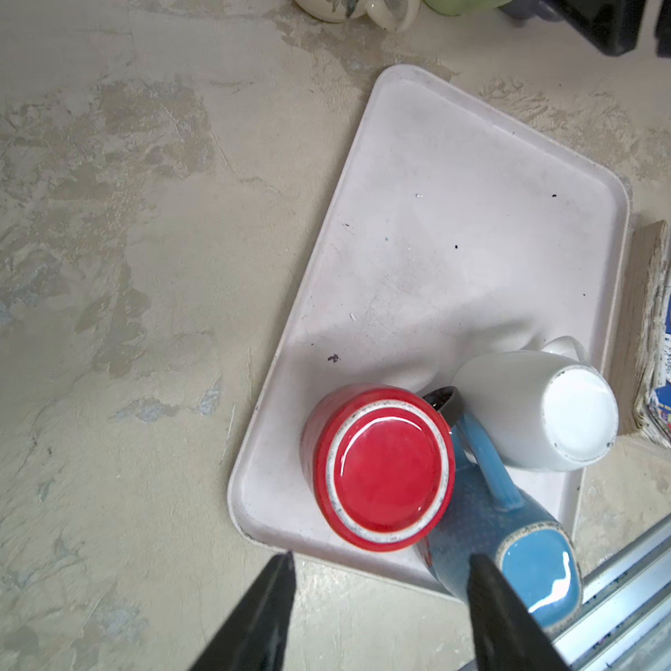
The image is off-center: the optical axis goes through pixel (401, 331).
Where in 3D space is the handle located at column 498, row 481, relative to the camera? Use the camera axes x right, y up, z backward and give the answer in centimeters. (6.9, -8.7, -22.1)
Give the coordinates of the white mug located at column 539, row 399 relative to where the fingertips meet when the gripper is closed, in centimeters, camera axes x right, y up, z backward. (9.1, 1.0, -12.2)
